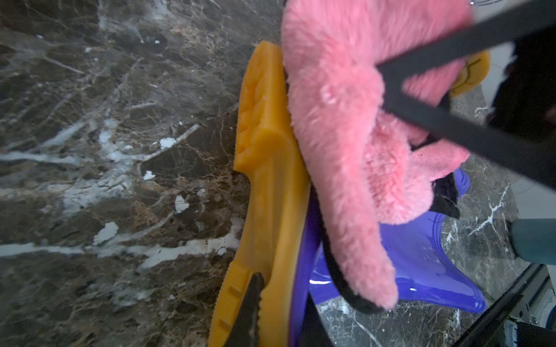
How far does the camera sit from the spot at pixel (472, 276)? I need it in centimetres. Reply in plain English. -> Relative to the camera, the spot at pixel (472, 276) sits at a depth of 28.5 centimetres.
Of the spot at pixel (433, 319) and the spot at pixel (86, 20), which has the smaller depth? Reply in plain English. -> When the spot at pixel (433, 319) and the spot at pixel (86, 20) are compared by distance to the camera, the closer is the spot at pixel (86, 20).
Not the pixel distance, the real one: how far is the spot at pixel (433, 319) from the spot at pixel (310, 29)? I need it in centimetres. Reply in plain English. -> Between the spot at pixel (433, 319) and the spot at pixel (310, 29), the distance is 31.1 centimetres.
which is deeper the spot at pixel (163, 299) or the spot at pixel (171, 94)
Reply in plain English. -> Given the spot at pixel (163, 299) and the spot at pixel (171, 94), the farther one from the lens is the spot at pixel (171, 94).
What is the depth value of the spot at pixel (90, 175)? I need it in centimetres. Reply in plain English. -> Along the camera's viewing axis, the spot at pixel (90, 175) is 10.9 centimetres out.
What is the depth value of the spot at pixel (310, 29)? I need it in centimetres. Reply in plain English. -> The distance from the camera to the spot at pixel (310, 29) is 6.6 centimetres.
